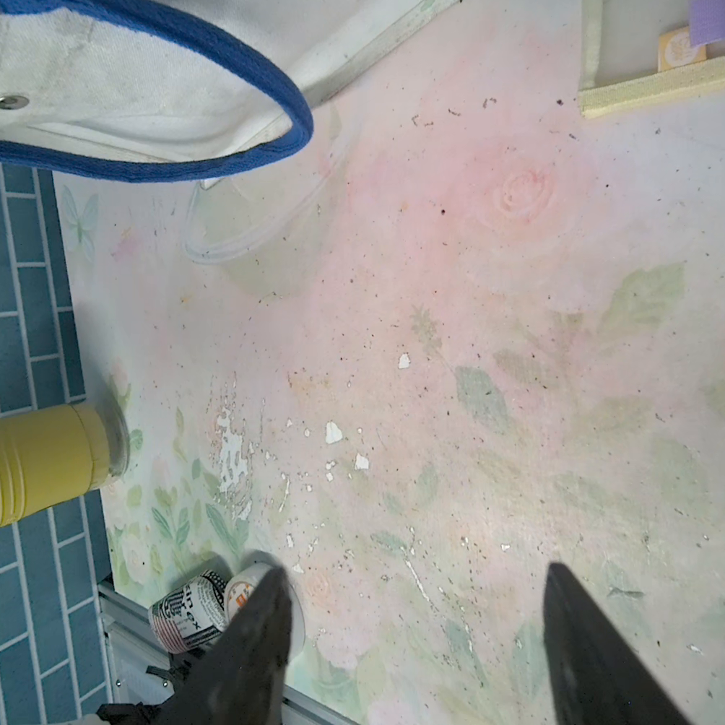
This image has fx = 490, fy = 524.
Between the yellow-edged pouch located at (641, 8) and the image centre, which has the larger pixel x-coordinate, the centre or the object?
the object
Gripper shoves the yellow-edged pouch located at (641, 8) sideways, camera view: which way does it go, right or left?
right
